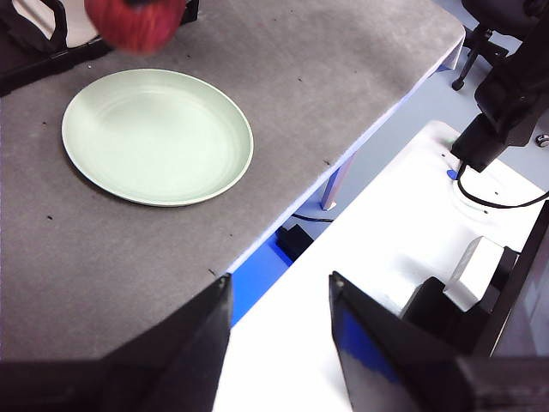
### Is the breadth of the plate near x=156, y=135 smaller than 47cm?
Yes.

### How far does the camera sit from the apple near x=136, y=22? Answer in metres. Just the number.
0.328

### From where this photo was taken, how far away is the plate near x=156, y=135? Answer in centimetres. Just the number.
44.4

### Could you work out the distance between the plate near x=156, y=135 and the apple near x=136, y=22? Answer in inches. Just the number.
5.4

